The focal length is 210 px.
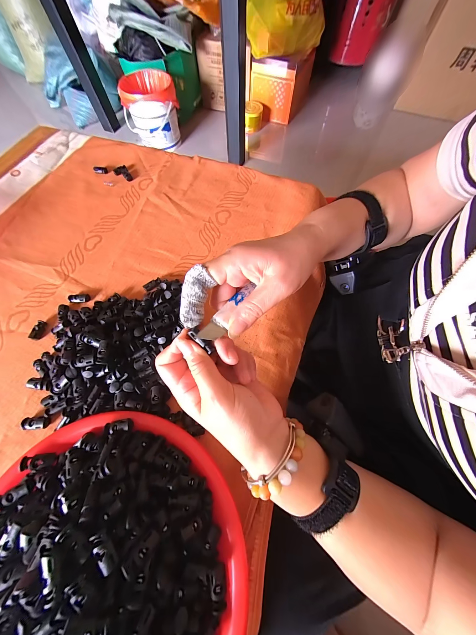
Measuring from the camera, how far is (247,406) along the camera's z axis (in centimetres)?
16.6

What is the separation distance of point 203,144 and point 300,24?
28.83 inches

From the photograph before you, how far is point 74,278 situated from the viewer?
0.336 metres

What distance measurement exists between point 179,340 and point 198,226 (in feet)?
0.868

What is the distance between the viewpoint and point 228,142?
128.6 cm

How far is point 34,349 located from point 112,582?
27.6 cm

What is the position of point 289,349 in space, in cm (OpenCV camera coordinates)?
(7.1, 4.4, 29.7)

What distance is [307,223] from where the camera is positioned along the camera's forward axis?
20.1 cm

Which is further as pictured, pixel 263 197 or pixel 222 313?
pixel 263 197

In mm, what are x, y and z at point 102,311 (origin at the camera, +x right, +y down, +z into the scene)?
(-191, -9, 301)

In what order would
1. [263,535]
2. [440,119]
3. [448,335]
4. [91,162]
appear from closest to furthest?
1. [448,335]
2. [263,535]
3. [91,162]
4. [440,119]

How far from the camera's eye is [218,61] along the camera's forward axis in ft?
4.000

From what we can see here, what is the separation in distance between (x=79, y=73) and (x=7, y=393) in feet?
5.471

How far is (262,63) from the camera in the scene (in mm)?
1165

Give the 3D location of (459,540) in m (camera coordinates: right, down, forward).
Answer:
(0.190, 0.192, 0.185)

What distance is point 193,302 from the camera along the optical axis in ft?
0.584

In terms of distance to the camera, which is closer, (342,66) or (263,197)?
(263,197)

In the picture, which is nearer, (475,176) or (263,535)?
(475,176)

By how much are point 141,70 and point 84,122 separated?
0.545 m

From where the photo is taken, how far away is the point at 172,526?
18.4cm

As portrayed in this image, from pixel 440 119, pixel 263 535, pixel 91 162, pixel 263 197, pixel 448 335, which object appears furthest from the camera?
pixel 440 119

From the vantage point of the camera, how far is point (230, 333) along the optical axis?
178 mm

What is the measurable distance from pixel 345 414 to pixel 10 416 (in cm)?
38.8
